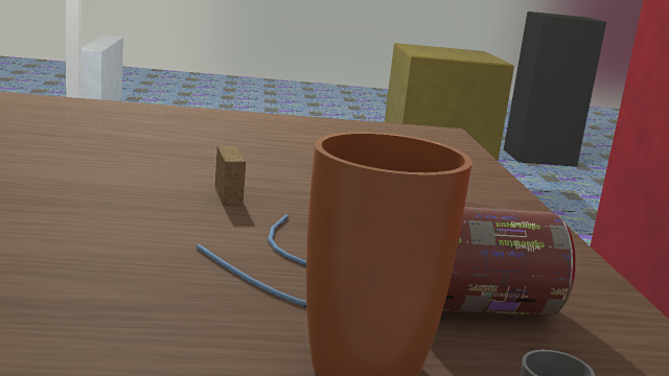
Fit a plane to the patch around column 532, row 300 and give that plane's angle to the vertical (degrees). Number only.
21

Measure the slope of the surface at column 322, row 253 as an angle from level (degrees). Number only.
88

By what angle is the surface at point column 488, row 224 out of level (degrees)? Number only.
25

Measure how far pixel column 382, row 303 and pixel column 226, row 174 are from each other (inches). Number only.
13.0

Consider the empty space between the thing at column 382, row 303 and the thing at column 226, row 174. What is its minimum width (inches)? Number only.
9.8

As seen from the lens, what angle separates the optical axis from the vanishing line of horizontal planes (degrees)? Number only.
17

